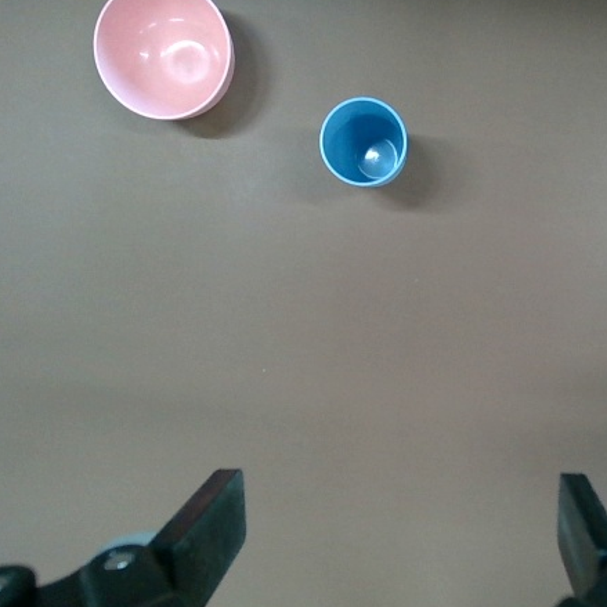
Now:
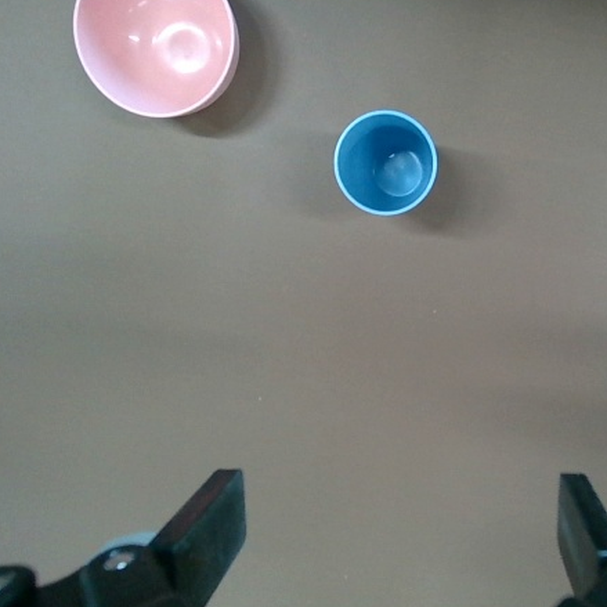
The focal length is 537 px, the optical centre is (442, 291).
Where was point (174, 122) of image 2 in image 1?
[180, 127]
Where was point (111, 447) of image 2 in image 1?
[129, 424]
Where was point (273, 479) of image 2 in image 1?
[278, 444]
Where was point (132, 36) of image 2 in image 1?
[142, 53]
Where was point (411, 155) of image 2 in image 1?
[387, 143]
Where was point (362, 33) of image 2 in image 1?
[340, 42]
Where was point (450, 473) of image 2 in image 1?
[439, 428]
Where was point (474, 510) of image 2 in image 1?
[464, 462]
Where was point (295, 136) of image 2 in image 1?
[286, 132]
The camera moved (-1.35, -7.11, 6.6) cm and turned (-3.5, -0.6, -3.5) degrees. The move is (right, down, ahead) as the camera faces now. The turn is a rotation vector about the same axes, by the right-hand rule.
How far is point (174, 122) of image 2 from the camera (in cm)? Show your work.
Same point in image 1: (180, 127)
Lens distortion: small
Without the rotation = (180, 127) rotated by (3.5, 0.6, 3.5) degrees = (193, 75)
Shift in y = 75 - 122 = -47 px
Pixels from centre = 75 - 291 = -216 px
Depth = (focal length × move down - pixels from centre × move ahead) / shift = (537 × (-7.11) - (-216) × 6.6) / (-47) = (-3818.07 - (-1425.6)) / (-47) = -2392.47 / (-47) = 50.9 cm
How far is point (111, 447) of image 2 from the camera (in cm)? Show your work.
Same point in image 1: (129, 424)
Lens distortion: small
Without the rotation = (129, 424) rotated by (3.5, 0.6, 3.5) degrees = (134, 370)
Shift in y = 370 - 447 = -77 px
Pixels from centre = 370 - 291 = 79 px
Depth = (focal length × move down - pixels from centre × move ahead) / shift = (537 × (-7.11) - 79 × 6.6) / (-77) = (-3818.07 - 521.4) / (-77) = -4339.47 / (-77) = 56.4 cm
